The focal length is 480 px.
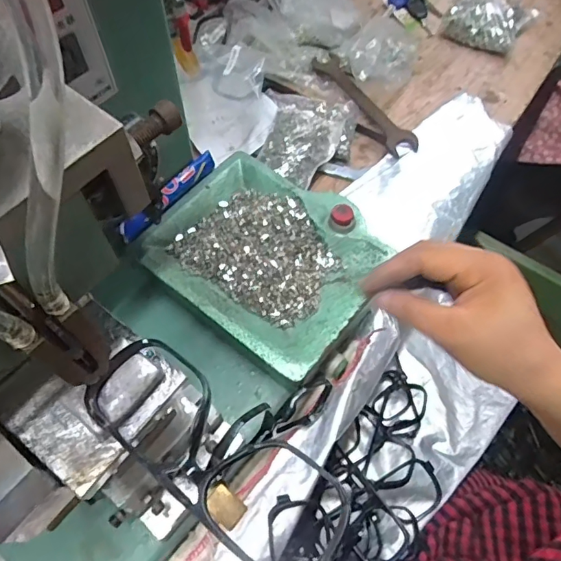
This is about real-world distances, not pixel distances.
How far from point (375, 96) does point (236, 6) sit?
22.8 centimetres

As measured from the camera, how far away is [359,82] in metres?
0.646

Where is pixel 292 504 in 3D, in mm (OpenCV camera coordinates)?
(10, 179, 380)

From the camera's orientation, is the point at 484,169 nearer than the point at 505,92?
Yes

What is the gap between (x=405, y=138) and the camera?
616 millimetres

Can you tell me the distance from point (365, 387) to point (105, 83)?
32.6cm

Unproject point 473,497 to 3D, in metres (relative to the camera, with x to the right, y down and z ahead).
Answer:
(0.194, 0.218, 0.479)

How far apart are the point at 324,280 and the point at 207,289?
0.104 meters

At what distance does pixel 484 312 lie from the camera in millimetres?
299

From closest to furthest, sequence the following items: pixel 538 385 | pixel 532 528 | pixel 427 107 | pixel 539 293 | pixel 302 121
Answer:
1. pixel 538 385
2. pixel 532 528
3. pixel 302 121
4. pixel 427 107
5. pixel 539 293

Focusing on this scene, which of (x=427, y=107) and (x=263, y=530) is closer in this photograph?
(x=263, y=530)

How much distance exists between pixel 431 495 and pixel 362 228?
28.0 cm

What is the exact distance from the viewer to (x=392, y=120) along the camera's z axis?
2.149 feet

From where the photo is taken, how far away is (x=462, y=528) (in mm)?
463

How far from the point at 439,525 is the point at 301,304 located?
0.264 meters

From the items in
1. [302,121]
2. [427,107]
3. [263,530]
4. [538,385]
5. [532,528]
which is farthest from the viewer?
[427,107]

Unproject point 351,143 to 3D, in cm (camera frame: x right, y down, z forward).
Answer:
(9.3, -18.1, 62.8)

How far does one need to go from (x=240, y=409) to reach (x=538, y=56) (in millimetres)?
875

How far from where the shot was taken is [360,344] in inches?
17.28

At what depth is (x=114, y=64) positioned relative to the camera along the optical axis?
0.307 m

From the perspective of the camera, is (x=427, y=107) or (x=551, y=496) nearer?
(x=551, y=496)

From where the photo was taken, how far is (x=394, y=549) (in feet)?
1.502

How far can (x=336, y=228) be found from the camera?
0.441m
